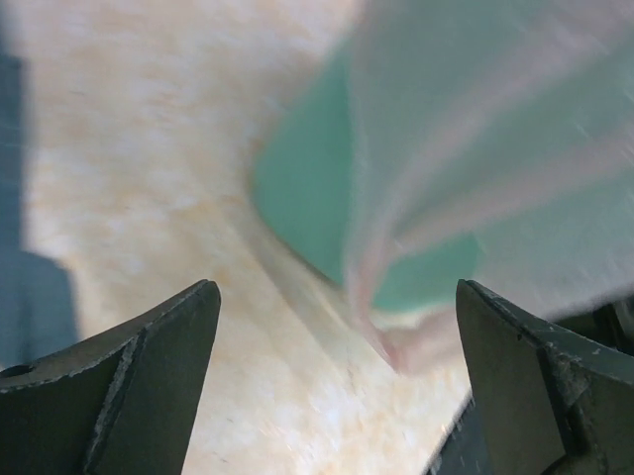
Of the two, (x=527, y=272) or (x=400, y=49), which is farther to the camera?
(x=527, y=272)

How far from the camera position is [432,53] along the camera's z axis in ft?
0.526

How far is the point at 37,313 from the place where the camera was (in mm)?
221

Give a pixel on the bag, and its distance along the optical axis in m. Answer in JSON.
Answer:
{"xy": [544, 139], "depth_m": 0.157}

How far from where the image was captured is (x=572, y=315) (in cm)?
40.5

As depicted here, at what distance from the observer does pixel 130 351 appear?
0.091 m

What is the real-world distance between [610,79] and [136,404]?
0.168 m

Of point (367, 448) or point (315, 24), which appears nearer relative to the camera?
point (367, 448)

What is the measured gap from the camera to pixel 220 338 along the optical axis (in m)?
0.276

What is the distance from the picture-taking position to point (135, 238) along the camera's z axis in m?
0.271

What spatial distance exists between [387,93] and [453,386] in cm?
27.9

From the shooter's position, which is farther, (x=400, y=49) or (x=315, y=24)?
(x=315, y=24)

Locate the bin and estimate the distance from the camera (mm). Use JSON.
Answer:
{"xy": [306, 188], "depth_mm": 279}

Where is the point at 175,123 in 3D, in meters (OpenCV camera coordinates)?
(-0.103, -0.084, 0.317)

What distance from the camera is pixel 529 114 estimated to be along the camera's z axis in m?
0.154

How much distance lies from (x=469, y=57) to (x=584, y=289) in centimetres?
11.3

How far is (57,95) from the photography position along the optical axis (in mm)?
278

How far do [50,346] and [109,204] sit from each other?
91 millimetres

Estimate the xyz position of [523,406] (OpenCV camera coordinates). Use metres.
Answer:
(0.046, 0.037, 0.092)
